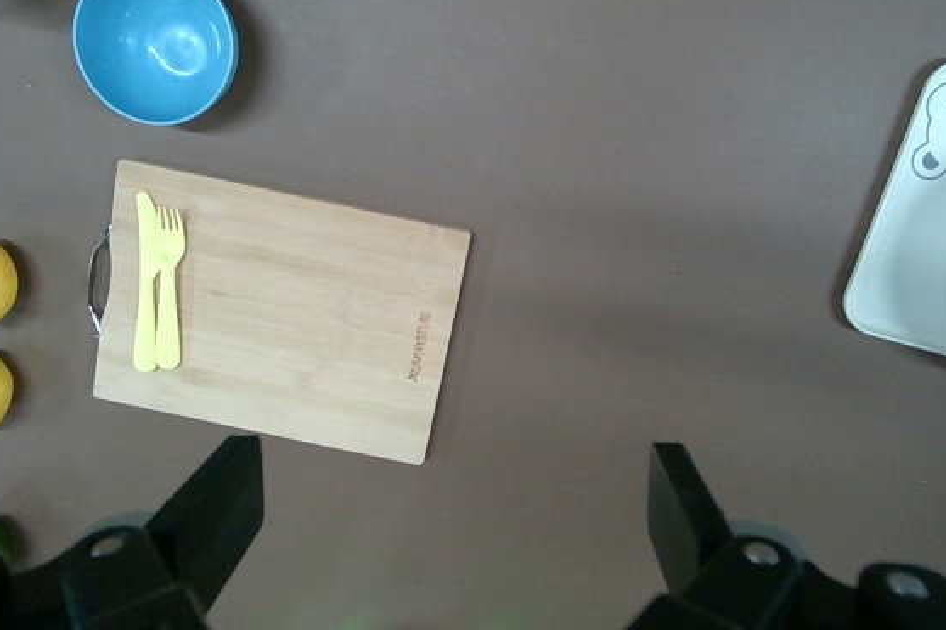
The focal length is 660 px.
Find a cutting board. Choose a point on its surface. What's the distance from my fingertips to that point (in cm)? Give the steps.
Where the fingertips would meet: at (456, 478), depth ~ 16.4 cm
Cutting board: at (316, 306), depth ~ 62.0 cm
Ahead = object depth - fingertip depth = 62.0 - 16.4 = 45.6 cm
Right of the fingertips ~ -16.0 cm
Down from the fingertips ~ 1.0 cm
Total distance = sqrt(ahead**2 + right**2 + down**2) = sqrt(45.6**2 + (-16.0)**2 + 1.0**2) = 48.3 cm
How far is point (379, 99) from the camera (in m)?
0.599
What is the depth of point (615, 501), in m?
0.668
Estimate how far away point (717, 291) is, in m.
0.630
